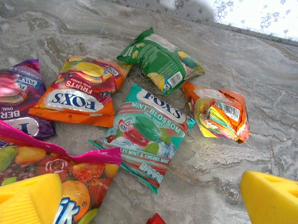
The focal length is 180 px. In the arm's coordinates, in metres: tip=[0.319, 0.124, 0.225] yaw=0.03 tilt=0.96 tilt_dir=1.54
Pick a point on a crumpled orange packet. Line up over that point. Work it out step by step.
Crumpled orange packet: at (218, 114)
Going straight down, the gripper lands at: (139, 204)
Offset right in the picture ≈ 0.101 m
Offset up in the picture ≈ 0.102 m
Picture right, in the arm's axes = (cos(yaw), sin(yaw)) = (cos(0.03), sin(0.03)) = (1.000, 0.030)
Picture up, in the arm's axes = (-sin(yaw), cos(yaw)) = (-0.030, 1.000)
Move = offset right × picture right + offset up × picture up = 0.101 × (1.000, 0.030) + 0.102 × (-0.030, 1.000) = (0.098, 0.105) m
Target = tip + move = (0.319, 0.124) + (0.098, 0.105) = (0.417, 0.229) m
Length of the move = √(0.098² + 0.105²) = 0.144 m
Lined up to begin with (within 0.02 m)? 0.144 ≥ 0.02, so no
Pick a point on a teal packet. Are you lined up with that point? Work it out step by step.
Teal packet: at (149, 130)
Going straight down, the gripper lands at: (139, 204)
Offset right in the picture ≈ 0.012 m
Offset up in the picture ≈ 0.101 m
Picture right, in the arm's axes = (cos(yaw), sin(yaw)) = (cos(0.03), sin(0.03)) = (1.000, 0.030)
Picture up, in the arm's axes = (-sin(yaw), cos(yaw)) = (-0.030, 1.000)
Move = offset right × picture right + offset up × picture up = 0.012 × (1.000, 0.030) + 0.101 × (-0.030, 1.000) = (0.009, 0.101) m
Target = tip + move = (0.319, 0.124) + (0.009, 0.101) = (0.328, 0.225) m
Length of the move = √(0.009² + 0.101²) = 0.101 m
Lined up (within 0.02 m)? 0.101 ≥ 0.02, so no
